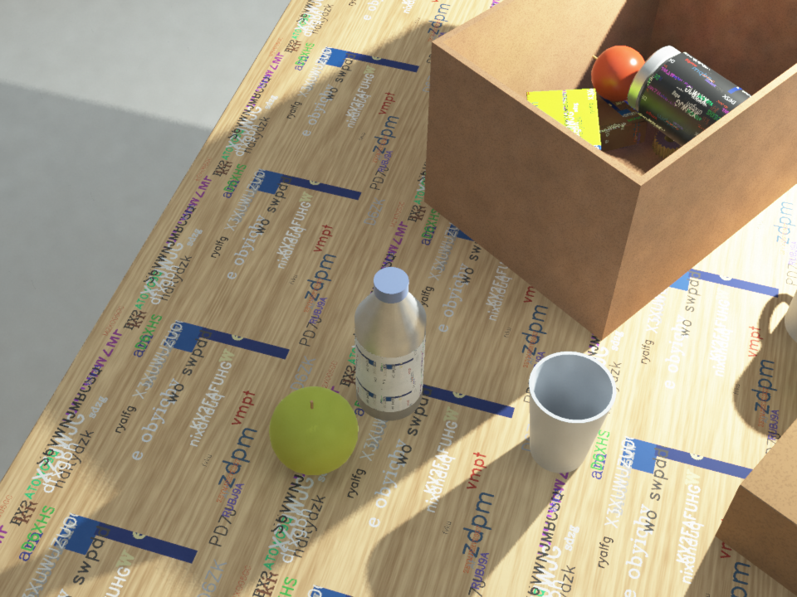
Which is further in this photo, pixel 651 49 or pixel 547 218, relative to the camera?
pixel 651 49

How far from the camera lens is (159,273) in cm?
119.9

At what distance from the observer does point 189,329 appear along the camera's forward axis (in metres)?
1.153

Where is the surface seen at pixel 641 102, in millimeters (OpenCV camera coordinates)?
(252, -204, 1191)

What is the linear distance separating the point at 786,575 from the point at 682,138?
0.449 metres

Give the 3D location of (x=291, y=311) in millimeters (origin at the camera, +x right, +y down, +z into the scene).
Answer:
(-109, 13, 1170)

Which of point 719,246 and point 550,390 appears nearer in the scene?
point 550,390

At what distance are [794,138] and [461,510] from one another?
531mm

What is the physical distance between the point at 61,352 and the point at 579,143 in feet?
4.224

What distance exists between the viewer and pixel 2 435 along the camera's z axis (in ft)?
6.294

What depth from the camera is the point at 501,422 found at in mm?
1089

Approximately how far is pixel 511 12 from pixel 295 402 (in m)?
0.455

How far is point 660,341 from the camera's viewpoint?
115.3 cm

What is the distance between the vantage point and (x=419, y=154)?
4.327 ft

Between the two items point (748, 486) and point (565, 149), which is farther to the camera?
point (565, 149)

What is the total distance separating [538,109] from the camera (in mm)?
1042

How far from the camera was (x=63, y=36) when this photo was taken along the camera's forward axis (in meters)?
2.589
